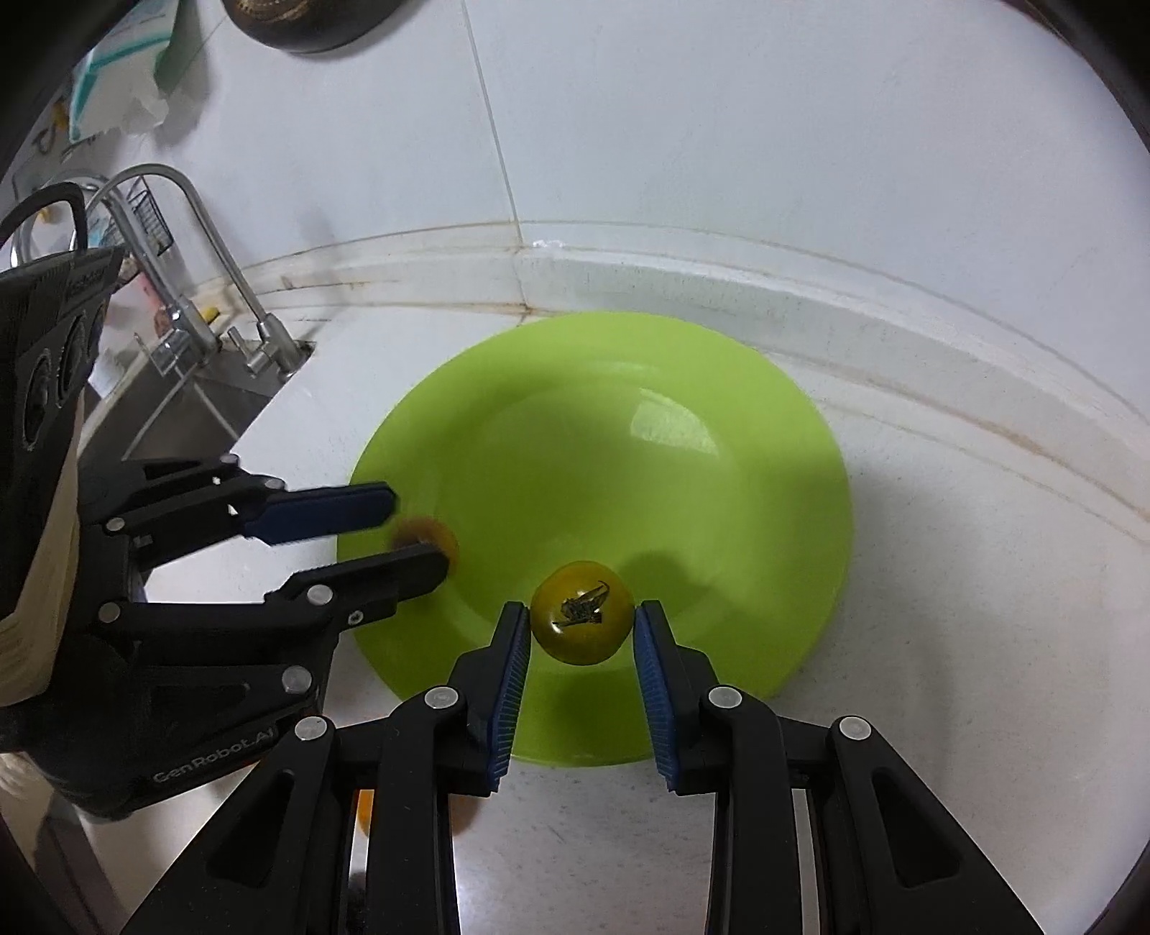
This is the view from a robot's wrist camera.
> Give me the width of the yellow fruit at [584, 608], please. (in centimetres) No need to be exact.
3
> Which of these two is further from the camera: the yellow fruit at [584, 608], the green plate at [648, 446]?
green plate
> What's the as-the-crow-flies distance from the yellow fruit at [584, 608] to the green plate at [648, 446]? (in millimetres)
105
